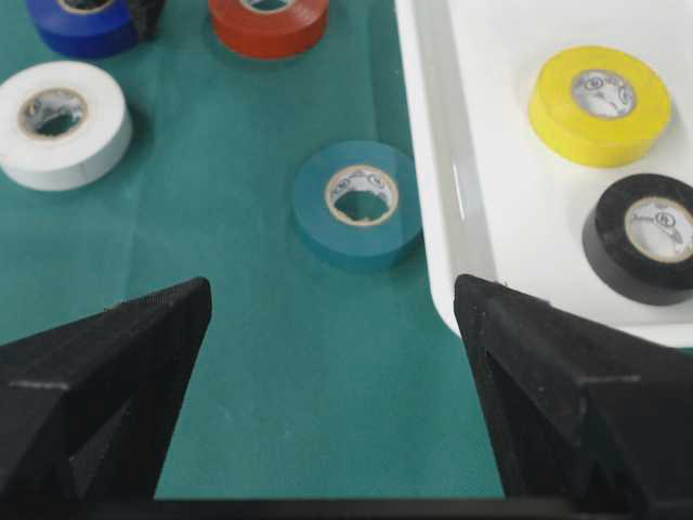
### Tell me the distance from the viewpoint to point 486,139.
Around 390 mm

### Which one is farther, camera-wise: the case at 437,164 or point 170,342?
The case at 437,164

### depth from camera for point 375,83
Around 410 mm

### i need the depth for point 60,273
Around 345 mm

### Estimate the real-world distance between point 170,342 and the case at 437,164.
Around 232 mm

### what's the real distance point 60,273 to point 295,278
Around 115 mm

### What's the depth to point 295,278?
Around 347 mm

